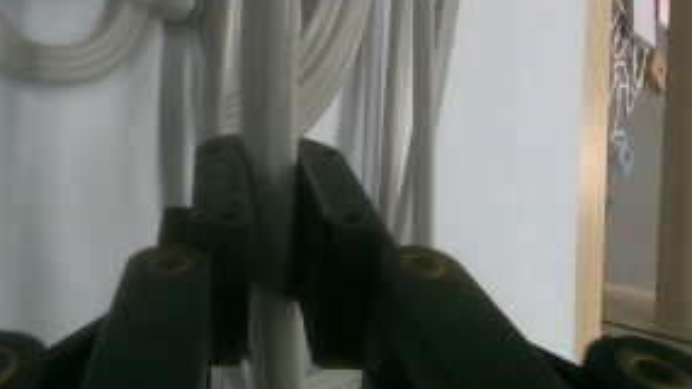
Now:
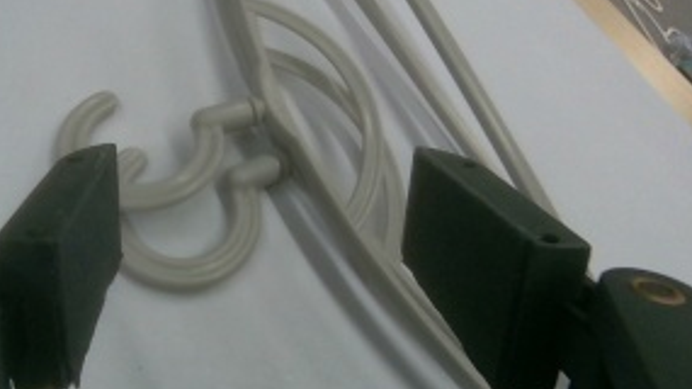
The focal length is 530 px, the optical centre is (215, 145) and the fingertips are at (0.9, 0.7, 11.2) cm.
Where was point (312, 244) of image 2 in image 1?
[174, 102]
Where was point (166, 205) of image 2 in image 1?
out of view
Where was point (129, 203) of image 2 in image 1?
out of view
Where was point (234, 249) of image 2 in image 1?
[86, 59]
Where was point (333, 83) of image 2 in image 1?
out of view
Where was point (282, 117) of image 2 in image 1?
out of view
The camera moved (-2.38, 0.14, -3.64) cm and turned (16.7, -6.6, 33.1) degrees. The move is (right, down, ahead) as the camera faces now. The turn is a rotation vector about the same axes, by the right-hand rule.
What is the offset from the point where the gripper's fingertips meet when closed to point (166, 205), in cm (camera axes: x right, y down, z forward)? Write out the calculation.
Match in image 1: out of view, so can't triangulate
Depth by eye ≈ 19.3 cm
Right of the camera = (x - centre x) · depth / focal length = (166 - 215) · 19.3 / 530 = -1.8 cm
Down from the camera = (y - centre y) · depth / focal length = (205 - 145) · 19.3 / 530 = 2.2 cm
From the fingertips = (right, down, depth) - fingertips = (-1.8, 2.2, 19.3) - (0.9, 0.7, 11.2) = (-2.7, 1.5, 8.1) cm
Is that point where the fingertips would close? no
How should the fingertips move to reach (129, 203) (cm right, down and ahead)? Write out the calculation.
Match in image 1: out of view, so can't triangulate
Depth by eye ≈ 19.0 cm
Right of the camera = (x - centre x) · depth / focal length = (129 - 215) · 19.0 / 530 = -3.1 cm
Down from the camera = (y - centre y) · depth / focal length = (203 - 145) · 19.0 / 530 = 2.1 cm
From the fingertips = (right, down, depth) - fingertips = (-3.1, 2.1, 19.0) - (0.9, 0.7, 11.2) = (-4.0, 1.4, 7.8) cm
Is that point where the fingertips would close? no
